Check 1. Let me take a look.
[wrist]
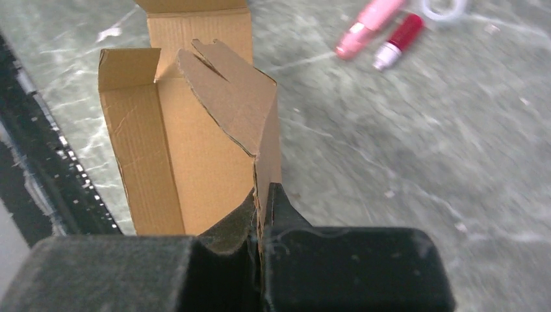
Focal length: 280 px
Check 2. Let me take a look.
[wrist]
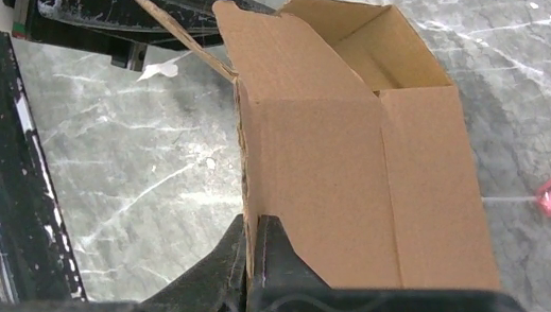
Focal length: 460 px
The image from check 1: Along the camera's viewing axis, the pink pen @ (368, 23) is 10.9 inches out.
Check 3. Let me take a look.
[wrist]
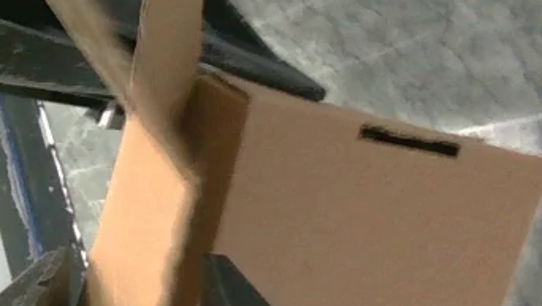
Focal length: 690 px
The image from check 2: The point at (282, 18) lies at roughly 8.4 inches from the camera.
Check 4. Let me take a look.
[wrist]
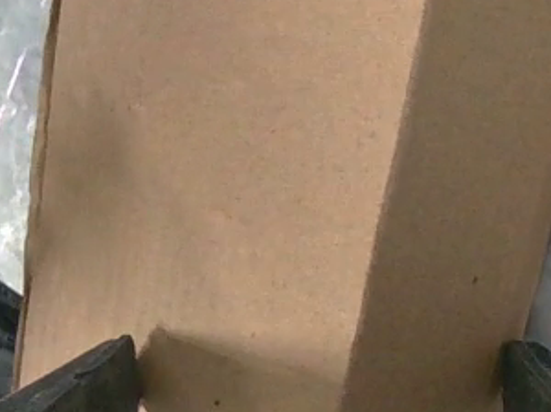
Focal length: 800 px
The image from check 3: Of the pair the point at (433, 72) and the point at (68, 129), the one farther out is the point at (68, 129).
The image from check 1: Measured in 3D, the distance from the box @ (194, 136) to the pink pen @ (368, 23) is 7.8 inches.
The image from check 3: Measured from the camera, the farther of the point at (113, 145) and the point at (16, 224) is the point at (16, 224).
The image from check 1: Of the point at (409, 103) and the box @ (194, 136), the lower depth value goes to the box @ (194, 136).
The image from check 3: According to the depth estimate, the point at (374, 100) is 12.3 inches from the camera.
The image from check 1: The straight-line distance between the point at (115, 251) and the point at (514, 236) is 13.7 inches.
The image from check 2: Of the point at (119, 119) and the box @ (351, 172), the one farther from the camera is the point at (119, 119).
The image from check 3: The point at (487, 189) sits 7.9 inches from the camera.
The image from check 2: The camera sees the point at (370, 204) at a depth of 6.8 inches.
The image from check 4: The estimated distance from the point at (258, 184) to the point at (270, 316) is 0.8 inches.
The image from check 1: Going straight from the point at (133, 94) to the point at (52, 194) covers 9.0 inches.
